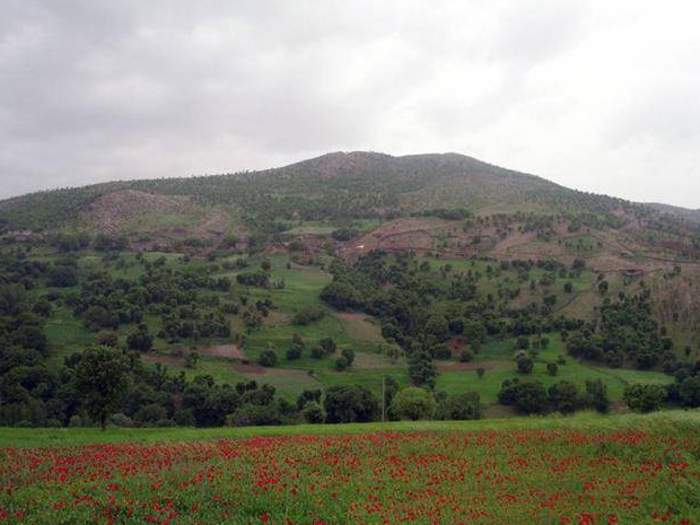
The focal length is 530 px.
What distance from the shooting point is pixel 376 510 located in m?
12.2

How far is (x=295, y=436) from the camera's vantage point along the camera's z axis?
24649 millimetres

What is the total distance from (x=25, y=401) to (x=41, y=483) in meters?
54.0

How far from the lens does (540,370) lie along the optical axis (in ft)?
251

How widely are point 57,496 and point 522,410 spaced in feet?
203

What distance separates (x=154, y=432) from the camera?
28435 mm

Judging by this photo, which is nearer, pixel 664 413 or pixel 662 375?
pixel 664 413

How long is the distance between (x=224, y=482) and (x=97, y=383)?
22.6 m

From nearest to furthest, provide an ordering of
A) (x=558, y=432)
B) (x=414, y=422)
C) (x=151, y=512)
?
(x=151, y=512), (x=558, y=432), (x=414, y=422)

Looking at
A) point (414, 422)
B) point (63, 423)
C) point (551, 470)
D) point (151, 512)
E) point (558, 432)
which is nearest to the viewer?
point (151, 512)

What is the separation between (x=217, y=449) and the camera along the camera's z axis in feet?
63.1

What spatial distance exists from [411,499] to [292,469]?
4277 mm

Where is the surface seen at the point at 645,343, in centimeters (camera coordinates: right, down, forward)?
(4411, 1218, 7927)

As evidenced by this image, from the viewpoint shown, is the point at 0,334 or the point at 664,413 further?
the point at 0,334

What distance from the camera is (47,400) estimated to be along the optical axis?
61300 mm

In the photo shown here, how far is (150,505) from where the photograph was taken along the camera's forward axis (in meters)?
12.1

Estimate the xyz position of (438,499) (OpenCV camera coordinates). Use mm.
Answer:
(2198, 5886, 13188)

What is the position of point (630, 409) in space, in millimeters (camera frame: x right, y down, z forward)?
(24798, 12995, 46916)

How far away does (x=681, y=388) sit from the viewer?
63045mm

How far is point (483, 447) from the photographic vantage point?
20.2m

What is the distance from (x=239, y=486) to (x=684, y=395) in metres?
64.9

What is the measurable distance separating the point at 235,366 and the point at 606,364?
54870 mm
